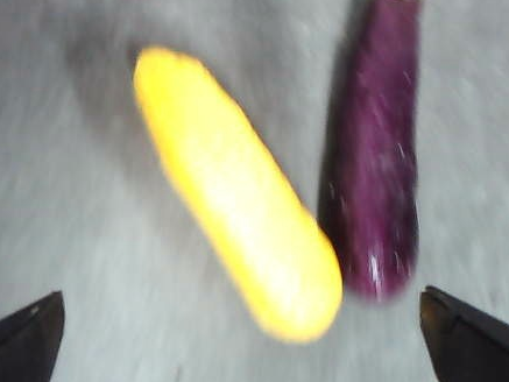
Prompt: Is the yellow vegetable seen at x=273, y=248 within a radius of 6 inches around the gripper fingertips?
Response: Yes

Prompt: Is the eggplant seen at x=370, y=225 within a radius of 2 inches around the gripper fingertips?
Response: No

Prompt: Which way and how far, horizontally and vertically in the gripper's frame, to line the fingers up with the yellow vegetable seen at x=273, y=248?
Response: Right: 0.5 inches, down: 1.0 inches

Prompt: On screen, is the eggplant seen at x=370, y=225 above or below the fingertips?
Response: Above

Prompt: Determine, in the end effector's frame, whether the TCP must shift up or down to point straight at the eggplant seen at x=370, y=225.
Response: Down

